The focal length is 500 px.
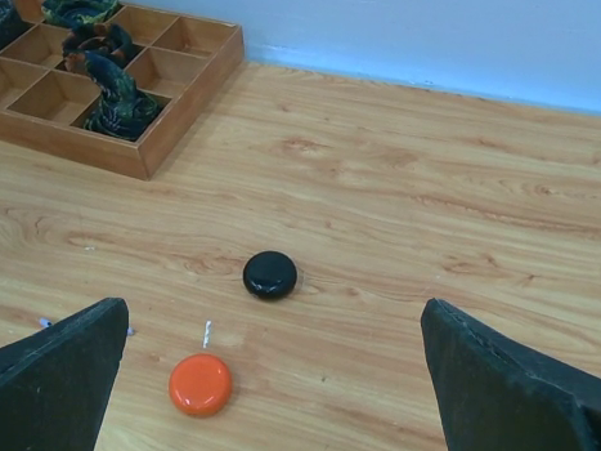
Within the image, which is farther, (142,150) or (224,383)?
(142,150)

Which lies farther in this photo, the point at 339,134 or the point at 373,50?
the point at 373,50

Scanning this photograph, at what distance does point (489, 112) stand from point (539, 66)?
8.9 centimetres

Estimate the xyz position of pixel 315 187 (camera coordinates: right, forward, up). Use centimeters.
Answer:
(1.7, 54.7, 4.1)

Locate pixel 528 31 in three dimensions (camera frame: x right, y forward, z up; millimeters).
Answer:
(275, 614, 234)

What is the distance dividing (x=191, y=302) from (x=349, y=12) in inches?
16.82

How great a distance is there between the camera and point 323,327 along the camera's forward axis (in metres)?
0.436

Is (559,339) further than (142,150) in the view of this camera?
No

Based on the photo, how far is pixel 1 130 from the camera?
576 millimetres

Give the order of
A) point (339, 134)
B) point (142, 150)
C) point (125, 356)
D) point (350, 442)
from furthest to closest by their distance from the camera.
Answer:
point (339, 134) → point (142, 150) → point (125, 356) → point (350, 442)

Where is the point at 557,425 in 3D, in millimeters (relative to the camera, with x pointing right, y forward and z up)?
(39, 75, -30)

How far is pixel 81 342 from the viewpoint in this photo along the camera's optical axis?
118 mm

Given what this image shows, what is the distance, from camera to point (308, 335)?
43.1 cm

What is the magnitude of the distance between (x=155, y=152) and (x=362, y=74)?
0.323 meters

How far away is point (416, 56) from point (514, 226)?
28.2 centimetres

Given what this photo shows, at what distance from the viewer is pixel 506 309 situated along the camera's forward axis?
0.450 meters

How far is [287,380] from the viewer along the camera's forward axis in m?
0.404

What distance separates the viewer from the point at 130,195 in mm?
536

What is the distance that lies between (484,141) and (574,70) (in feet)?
0.528

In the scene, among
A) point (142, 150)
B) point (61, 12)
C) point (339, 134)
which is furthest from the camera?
point (61, 12)

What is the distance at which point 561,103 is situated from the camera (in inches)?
26.41

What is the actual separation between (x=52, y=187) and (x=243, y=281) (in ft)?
0.836

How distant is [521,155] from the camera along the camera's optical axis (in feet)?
1.921
